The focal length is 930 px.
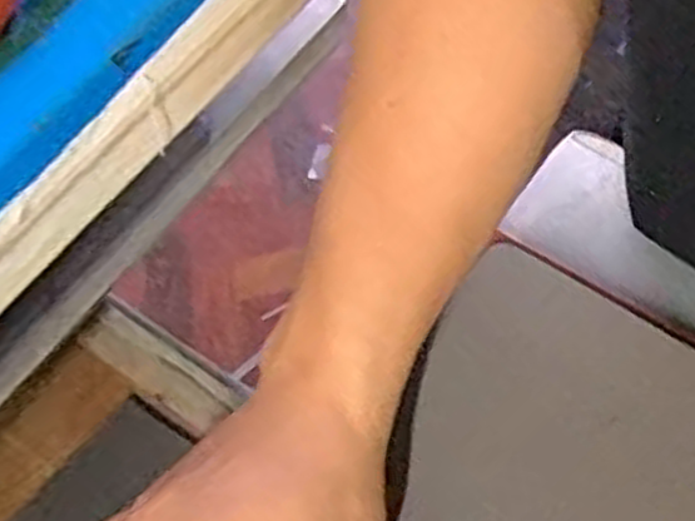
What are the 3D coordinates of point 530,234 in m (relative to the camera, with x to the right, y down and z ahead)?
(0.089, -0.012, 0.437)

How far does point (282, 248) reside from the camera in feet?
5.032

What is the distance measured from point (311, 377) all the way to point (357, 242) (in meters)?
0.050

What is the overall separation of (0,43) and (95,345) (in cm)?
21.9

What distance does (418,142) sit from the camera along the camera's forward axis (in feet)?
1.089

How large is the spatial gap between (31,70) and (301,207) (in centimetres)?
119.7

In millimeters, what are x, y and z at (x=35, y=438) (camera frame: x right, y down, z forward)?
(-159, 96, 533)

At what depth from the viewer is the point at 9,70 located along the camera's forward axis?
0.355 m

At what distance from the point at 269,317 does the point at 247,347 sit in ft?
0.185

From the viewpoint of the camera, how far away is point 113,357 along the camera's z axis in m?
0.539

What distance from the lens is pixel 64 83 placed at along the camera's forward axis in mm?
346

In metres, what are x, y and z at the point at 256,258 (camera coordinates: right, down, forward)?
(-0.131, -0.001, 1.513)

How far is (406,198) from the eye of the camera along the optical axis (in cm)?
33.4

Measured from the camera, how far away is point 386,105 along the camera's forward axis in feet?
1.102

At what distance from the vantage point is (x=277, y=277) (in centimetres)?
151.2

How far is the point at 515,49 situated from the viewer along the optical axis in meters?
0.328
